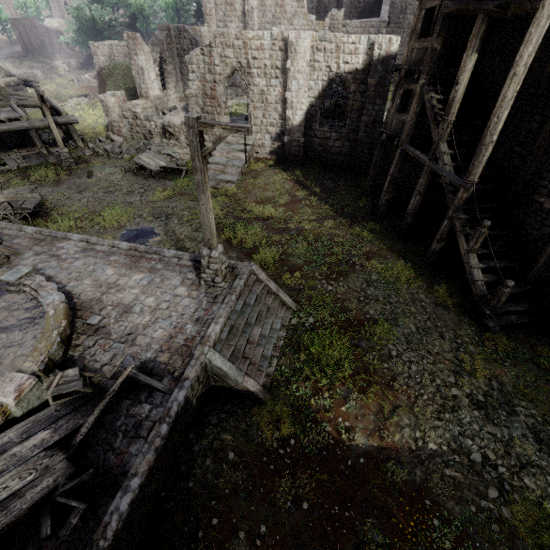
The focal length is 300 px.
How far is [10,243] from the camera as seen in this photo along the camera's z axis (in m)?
11.4

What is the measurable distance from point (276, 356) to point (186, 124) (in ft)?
22.2

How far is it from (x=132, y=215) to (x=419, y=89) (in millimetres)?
14969

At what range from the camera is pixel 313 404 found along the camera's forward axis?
8201mm

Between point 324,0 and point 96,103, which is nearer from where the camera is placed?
point 96,103

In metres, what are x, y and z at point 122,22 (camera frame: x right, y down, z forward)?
(-32.25, -53.51, 65.78)

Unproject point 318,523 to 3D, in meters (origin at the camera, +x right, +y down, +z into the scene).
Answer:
(0.92, 5.20, 6.18)

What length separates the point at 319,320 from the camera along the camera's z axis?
416 inches

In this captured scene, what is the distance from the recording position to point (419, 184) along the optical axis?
1324cm

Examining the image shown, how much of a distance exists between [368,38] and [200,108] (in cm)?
1172

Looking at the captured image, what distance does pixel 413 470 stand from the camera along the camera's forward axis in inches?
273

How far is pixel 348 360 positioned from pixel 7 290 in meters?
9.97

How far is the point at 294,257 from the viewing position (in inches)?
528

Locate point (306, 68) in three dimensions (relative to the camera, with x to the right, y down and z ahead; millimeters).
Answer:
(1953, -12571, 18375)

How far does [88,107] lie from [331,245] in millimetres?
29831

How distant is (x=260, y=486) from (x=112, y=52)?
57.7 meters

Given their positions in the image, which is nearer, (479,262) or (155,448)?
(155,448)

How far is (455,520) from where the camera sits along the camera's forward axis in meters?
6.22

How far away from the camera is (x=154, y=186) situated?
19270 mm

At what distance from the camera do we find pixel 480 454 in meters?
7.16

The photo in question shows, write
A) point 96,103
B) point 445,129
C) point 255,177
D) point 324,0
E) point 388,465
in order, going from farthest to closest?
point 324,0, point 96,103, point 255,177, point 445,129, point 388,465

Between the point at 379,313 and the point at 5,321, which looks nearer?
the point at 5,321

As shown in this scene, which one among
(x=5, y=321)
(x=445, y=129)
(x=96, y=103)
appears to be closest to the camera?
(x=5, y=321)
